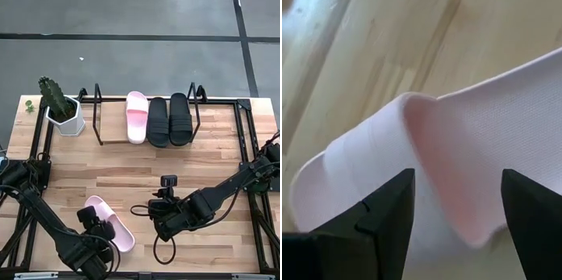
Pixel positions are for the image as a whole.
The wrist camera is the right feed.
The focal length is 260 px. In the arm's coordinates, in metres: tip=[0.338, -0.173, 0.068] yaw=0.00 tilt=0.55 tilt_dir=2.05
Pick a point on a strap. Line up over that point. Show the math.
Strap: at (369, 151)
Spot straight below the gripper: (486, 178)
Offset right in the image ≈ -0.056 m
Offset up in the image ≈ 0.016 m
Image right, in the arm's axes = (cos(yaw), sin(yaw)) = (cos(0.00), sin(0.00)) = (1.000, 0.000)
Image up, in the arm's axes = (-sin(yaw), cos(yaw)) = (0.000, 1.000)
Move = offset right * image right + offset up * image up = -0.056 * (1.000, 0.000) + 0.016 * (0.000, 1.000) = (-0.056, 0.016) m
New position = tip + move = (0.338, -0.173) + (-0.056, 0.016) = (0.282, -0.157) m
Distance to move = sqrt((-0.056)^2 + 0.016^2) = 0.058 m
Lined up before moving (within 0.02 m)? 0.058 >= 0.02, so no
